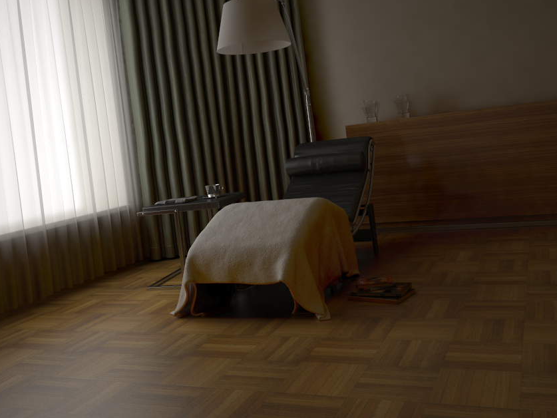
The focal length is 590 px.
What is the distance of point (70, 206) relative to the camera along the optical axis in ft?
13.1

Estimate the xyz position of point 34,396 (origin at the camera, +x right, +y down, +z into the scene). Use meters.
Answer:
(-0.91, 0.70, 2.31)

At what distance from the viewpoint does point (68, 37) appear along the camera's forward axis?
4.04 meters

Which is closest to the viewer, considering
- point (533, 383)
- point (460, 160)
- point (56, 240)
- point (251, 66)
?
point (533, 383)

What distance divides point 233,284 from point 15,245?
1.38 meters

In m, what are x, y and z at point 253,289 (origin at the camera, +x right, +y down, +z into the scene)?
(-0.14, 0.46, 3.49)

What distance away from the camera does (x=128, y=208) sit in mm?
4506

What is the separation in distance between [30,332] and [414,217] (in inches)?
112

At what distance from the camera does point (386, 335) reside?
2474mm

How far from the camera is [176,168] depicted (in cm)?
467

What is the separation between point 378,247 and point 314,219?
4.37 ft

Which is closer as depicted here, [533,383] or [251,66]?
[533,383]

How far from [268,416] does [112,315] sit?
1.66m

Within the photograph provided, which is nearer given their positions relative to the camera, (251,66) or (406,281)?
(406,281)

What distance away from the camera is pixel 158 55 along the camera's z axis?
4560 millimetres

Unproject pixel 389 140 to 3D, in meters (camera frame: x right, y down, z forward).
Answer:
(0.88, -0.54, 4.61)

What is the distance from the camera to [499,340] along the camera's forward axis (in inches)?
89.2

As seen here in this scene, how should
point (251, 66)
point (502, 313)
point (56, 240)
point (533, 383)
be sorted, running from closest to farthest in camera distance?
point (533, 383), point (502, 313), point (56, 240), point (251, 66)

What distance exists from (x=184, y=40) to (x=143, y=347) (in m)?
2.74

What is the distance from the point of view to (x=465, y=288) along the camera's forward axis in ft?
9.77

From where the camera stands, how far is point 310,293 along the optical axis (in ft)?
9.21

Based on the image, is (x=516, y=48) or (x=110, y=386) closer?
(x=110, y=386)

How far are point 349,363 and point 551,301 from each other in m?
1.04
